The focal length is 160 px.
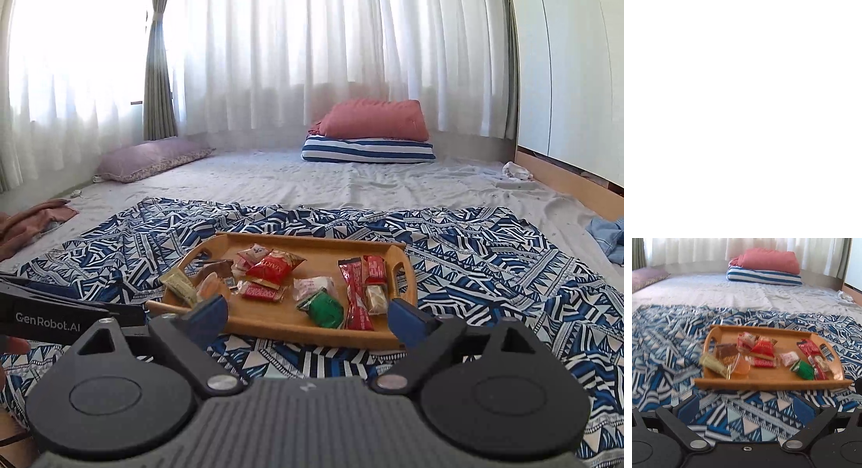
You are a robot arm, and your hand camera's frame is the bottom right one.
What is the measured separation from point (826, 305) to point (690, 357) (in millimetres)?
939

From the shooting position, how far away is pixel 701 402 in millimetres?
299

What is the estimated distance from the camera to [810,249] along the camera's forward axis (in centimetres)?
140.6

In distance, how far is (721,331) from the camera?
51.4cm

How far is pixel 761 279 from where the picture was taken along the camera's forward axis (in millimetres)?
1243

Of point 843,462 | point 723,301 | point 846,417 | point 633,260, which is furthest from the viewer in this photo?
point 633,260

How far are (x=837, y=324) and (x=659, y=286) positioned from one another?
1265 mm

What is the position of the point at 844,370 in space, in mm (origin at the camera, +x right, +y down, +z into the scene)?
(286, 51, 417)

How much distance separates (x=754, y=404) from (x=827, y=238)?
191.0cm

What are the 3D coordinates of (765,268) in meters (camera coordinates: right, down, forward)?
(0.157, -0.724, 1.260)

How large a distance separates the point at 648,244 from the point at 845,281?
2168mm

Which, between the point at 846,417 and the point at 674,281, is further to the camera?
the point at 674,281

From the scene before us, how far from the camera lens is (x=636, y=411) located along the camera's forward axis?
0.251ft

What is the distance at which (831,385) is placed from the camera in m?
0.35

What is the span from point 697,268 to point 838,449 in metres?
1.80

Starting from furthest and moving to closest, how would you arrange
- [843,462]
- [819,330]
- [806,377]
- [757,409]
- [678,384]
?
1. [819,330]
2. [806,377]
3. [678,384]
4. [757,409]
5. [843,462]

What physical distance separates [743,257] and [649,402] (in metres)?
1.37

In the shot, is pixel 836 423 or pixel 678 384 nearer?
pixel 836 423

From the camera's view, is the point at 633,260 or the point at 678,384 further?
the point at 633,260

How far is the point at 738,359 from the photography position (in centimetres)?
35.0

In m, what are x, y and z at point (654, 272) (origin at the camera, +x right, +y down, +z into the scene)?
(-0.900, -0.791, 1.273)

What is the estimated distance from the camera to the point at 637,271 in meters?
1.15

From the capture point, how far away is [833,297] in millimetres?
1201
